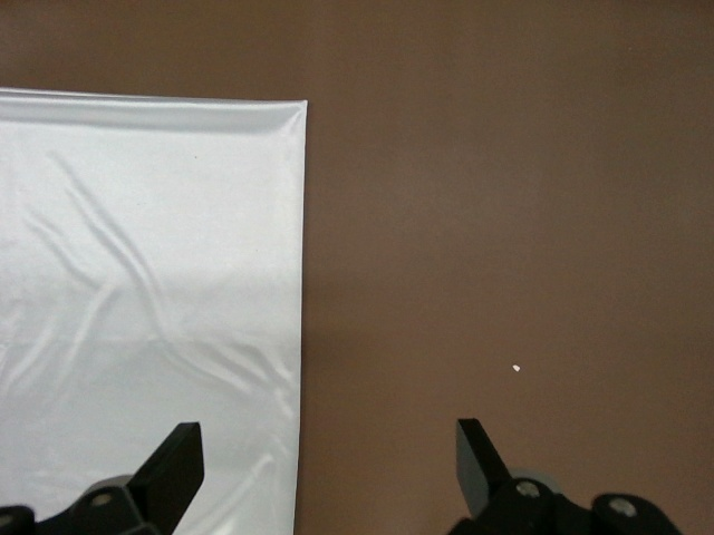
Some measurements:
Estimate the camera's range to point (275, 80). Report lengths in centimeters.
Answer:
56.9 cm
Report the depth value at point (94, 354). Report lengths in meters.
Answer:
0.598 m
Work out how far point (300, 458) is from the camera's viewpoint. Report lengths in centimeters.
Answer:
61.0 cm
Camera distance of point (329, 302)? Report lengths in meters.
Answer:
0.593 m
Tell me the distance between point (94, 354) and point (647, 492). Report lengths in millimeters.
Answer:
809 mm
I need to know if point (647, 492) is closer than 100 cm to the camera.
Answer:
yes
